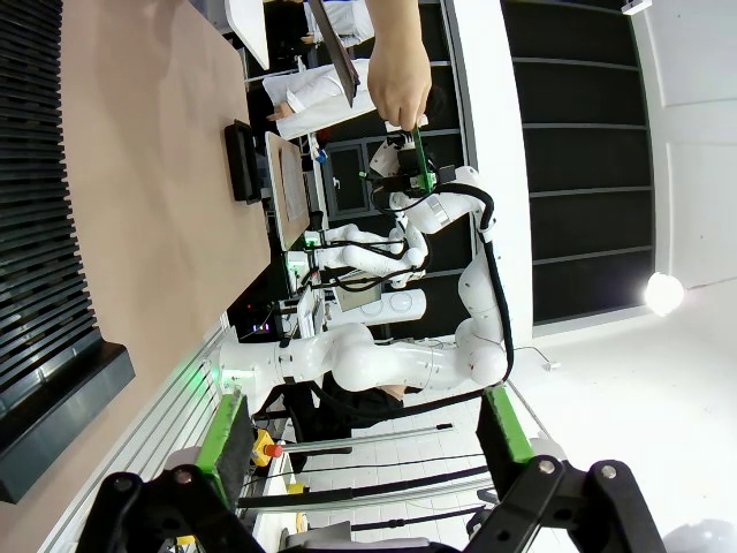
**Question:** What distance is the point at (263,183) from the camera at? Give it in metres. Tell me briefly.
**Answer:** It's about 1.95 m away.

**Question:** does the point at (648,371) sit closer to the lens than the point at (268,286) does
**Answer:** no

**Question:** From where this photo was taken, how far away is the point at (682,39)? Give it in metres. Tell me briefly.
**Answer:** About 3.41 m.

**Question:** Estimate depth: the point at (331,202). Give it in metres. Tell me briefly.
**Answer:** It's about 4.29 m away.

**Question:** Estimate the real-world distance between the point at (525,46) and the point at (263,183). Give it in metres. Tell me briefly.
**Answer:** 4.20 m or so.

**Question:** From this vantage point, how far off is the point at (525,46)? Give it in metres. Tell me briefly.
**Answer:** 4.33 m.

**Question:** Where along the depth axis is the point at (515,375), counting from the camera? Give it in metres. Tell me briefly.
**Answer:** 4.48 m, roughly.

